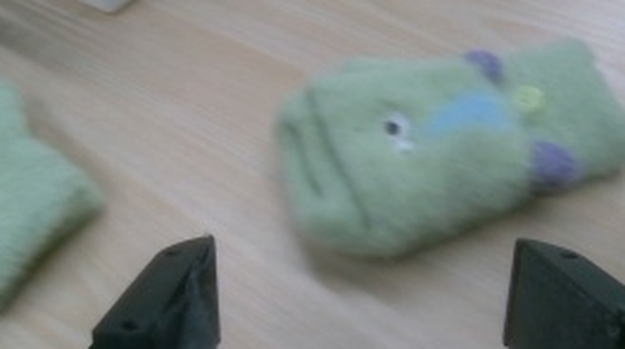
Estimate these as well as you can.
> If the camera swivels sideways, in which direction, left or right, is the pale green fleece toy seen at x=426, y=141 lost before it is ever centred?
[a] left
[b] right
[a]
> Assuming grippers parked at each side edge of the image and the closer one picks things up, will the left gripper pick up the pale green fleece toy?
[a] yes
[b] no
[b]
